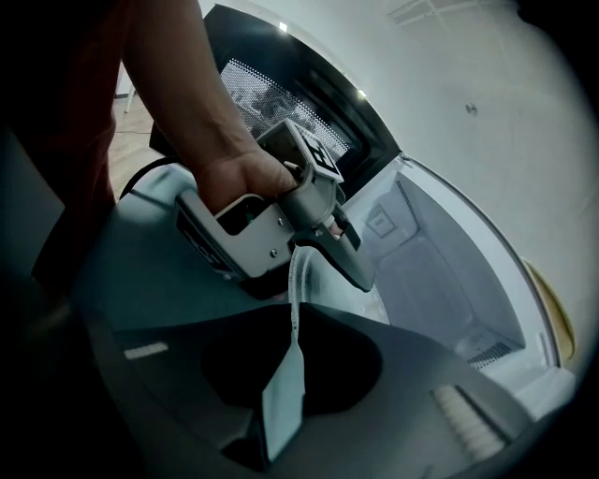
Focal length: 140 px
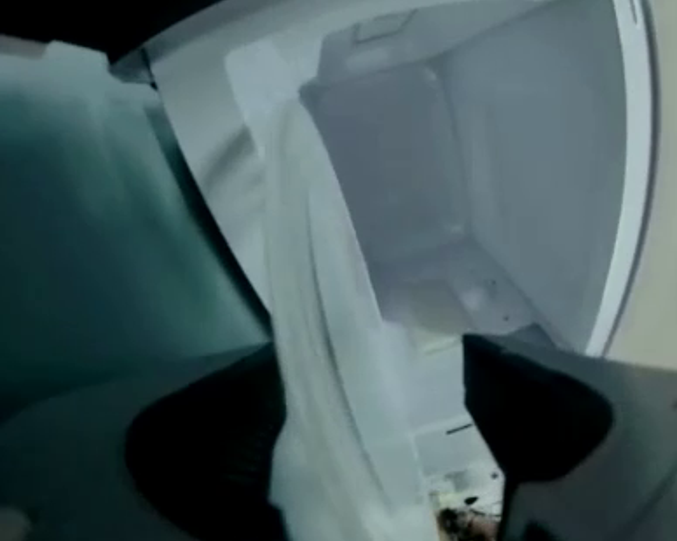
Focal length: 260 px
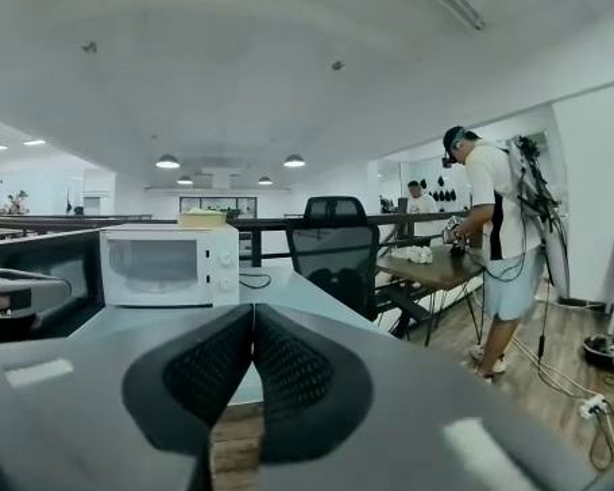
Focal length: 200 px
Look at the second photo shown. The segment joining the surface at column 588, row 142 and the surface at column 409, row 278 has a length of 29.1 cm.
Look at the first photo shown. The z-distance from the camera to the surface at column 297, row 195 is 9.4 cm.
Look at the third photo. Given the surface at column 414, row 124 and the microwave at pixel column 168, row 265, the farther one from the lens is the surface at column 414, row 124.
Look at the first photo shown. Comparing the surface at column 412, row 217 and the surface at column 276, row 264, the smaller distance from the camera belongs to the surface at column 276, row 264.
